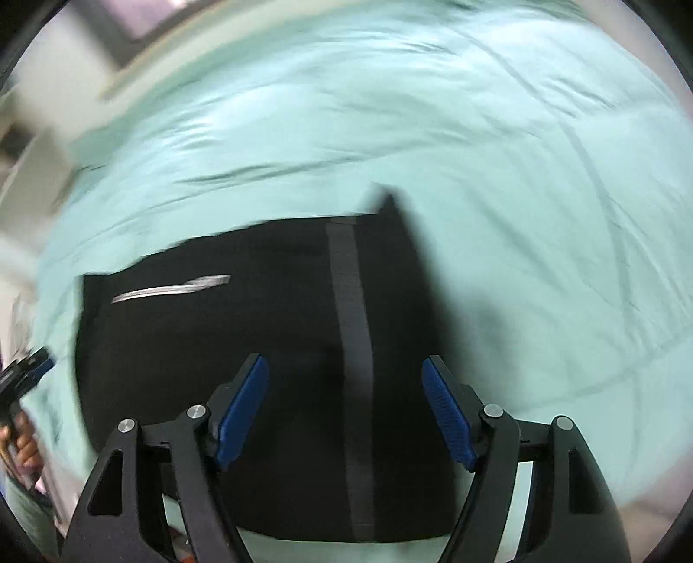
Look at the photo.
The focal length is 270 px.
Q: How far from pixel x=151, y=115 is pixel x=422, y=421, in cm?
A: Best guess: 69.9 cm.
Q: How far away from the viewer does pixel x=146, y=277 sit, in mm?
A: About 204 mm from the camera.
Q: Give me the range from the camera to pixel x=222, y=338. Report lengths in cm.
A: Approximately 16.6 cm.
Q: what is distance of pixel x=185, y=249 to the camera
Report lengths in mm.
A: Somewhere near 205 mm.
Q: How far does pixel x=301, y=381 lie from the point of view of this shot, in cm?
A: The camera is 15.2 cm from pixel x=301, y=381.
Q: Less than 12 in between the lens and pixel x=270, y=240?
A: Yes.
